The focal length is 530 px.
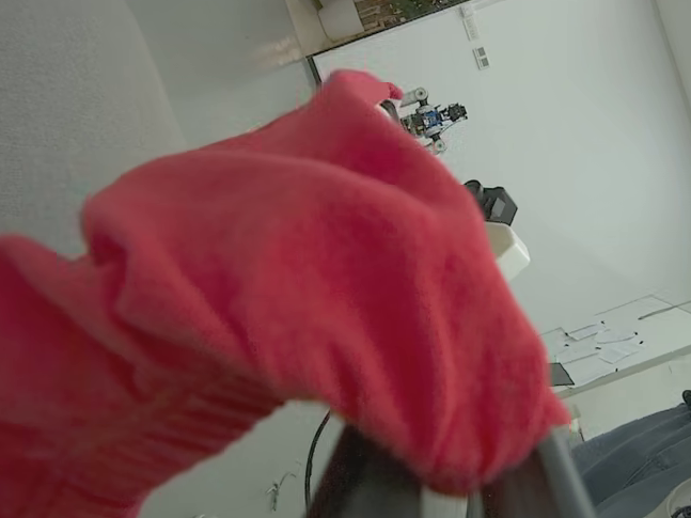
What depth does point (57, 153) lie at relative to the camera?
45.0 centimetres

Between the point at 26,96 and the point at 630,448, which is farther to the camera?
the point at 630,448

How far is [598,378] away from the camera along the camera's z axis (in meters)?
2.930

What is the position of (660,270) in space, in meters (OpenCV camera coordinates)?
(2.218, 0.087, 3.387)

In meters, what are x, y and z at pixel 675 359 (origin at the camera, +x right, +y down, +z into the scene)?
(1.945, 0.603, 2.827)

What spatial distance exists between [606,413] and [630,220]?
137.2 centimetres

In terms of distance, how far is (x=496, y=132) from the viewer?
3.561 metres

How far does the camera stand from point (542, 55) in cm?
346.9

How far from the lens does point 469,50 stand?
3581mm

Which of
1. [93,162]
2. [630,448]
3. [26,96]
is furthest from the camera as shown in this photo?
[630,448]

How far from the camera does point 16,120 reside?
41.6 cm

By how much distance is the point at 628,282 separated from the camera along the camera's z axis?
11.278ft

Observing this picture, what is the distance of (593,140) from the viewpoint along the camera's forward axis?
342.6 cm

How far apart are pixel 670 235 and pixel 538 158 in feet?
3.546

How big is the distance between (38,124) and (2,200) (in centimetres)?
8.9

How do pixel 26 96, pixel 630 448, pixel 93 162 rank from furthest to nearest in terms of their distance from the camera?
1. pixel 630 448
2. pixel 93 162
3. pixel 26 96

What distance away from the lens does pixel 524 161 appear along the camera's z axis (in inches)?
138.96

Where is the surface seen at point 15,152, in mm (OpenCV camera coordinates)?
(-233, -77, 405)

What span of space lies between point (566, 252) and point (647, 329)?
0.744m

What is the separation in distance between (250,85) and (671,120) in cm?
280.1

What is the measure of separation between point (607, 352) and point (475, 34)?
2364 millimetres
